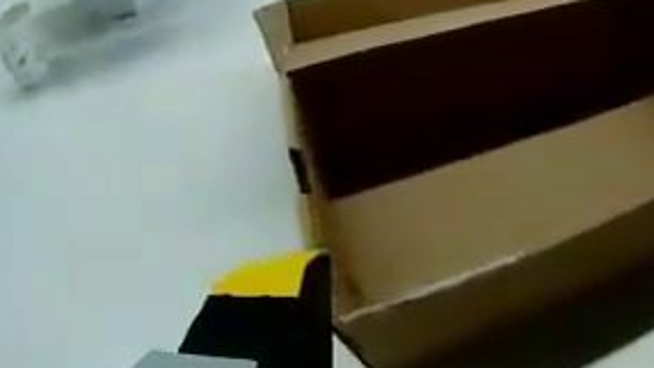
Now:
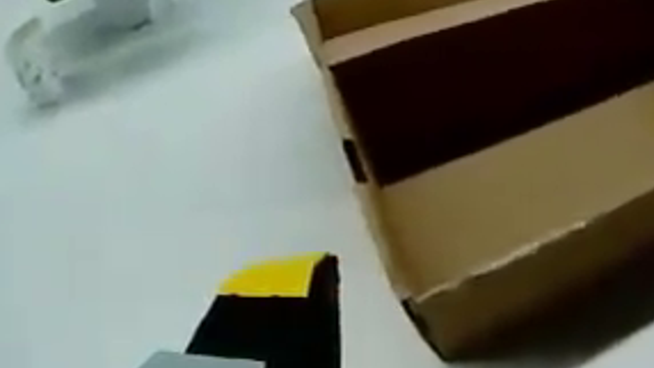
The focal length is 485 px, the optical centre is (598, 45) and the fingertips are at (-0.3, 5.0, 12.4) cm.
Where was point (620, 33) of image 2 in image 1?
[595, 52]
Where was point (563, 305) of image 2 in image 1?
[505, 332]
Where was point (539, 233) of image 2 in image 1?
[479, 262]
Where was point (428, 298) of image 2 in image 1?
[353, 320]
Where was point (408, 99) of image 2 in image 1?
[370, 109]
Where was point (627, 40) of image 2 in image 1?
[602, 59]
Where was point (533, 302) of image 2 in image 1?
[471, 329]
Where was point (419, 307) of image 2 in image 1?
[347, 328]
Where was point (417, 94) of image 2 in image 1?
[376, 106]
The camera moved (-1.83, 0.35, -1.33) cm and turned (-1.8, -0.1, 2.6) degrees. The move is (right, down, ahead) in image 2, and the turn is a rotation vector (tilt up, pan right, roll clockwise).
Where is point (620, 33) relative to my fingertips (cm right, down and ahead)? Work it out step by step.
Same point in image 1: (595, 52)
Lens distortion: small
Without the rotation = (595, 52) rotated by (1.8, 0.1, -2.6) degrees = (596, 37)
Shift in x = 596 − 620 = -24 px
Pixels from centre = 596 − 598 = -2 px
Depth = (focal length × move right − pixels from centre × move ahead) ÷ shift = (485 × (-1.83) − (-2) × (-1.33)) ÷ (-24) = (-887.55 − 2.66) ÷ (-24) = -890.21 ÷ (-24) = 37.1 cm
Right of the camera = (x − centre x) × depth ÷ focal length = (620 − 598) × 37.1 ÷ 485 = 1.7 cm
Down from the camera = (y − centre y) × depth ÷ focal length = (33 − 45) × 37.1 ÷ 485 = -0.9 cm
Offset = (right, down, depth) − fingertips = (1.7, -0.9, 37.1) − (-0.3, 5.0, 12.4) = (2.0, -5.9, 24.7) cm
Between the fingers? no
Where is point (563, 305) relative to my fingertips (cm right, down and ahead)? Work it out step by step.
Same point in image 1: (505, 332)
Lens distortion: too large to triangulate
Depth ≈ 23.3 cm
Right of the camera ≈ -1.9 cm
Down from the camera ≈ 14.0 cm
Offset = (right, down, depth) − fingertips = (-1.9, 14.0, 23.3) − (-0.3, 5.0, 12.4) = (-1.6, 9.0, 10.9) cm
Between the fingers? no
